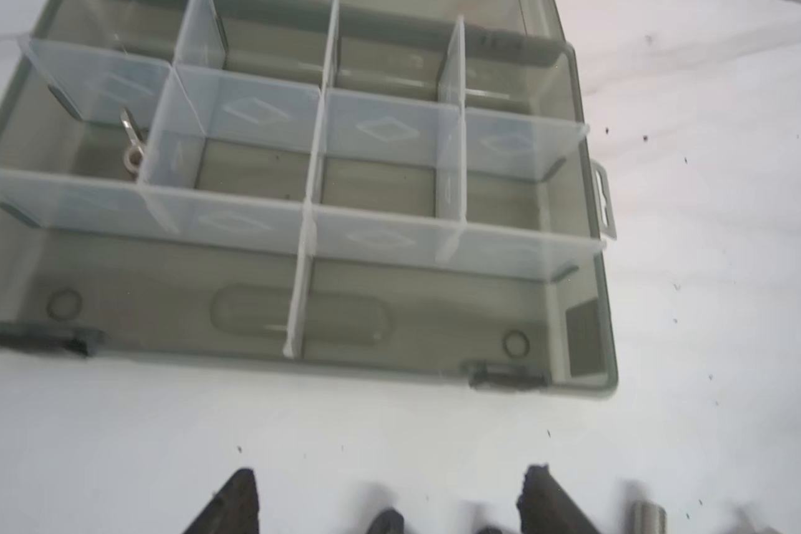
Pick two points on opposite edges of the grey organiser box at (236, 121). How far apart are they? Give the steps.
Physical span ~ 29.7 cm
Edge pixels: (2, 103), (588, 149)
Span in pixels = sqrt((588 - 2)**2 + (149 - 103)**2) = 588 px
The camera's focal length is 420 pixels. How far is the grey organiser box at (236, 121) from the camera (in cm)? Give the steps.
Distance = focal length * physical span / span in pixels = 420 * 29.7 / 588 = 21.2 cm
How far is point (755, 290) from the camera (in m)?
0.275
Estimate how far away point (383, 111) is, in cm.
22.3
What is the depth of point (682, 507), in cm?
22.2
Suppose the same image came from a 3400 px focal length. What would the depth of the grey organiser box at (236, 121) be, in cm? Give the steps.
Distance = focal length * physical span / span in pixels = 3400 * 29.7 / 588 = 171.7 cm
